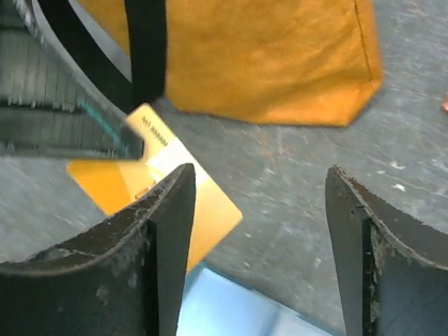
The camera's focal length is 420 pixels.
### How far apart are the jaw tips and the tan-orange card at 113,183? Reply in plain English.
About 100 mm from the tan-orange card at 113,183.

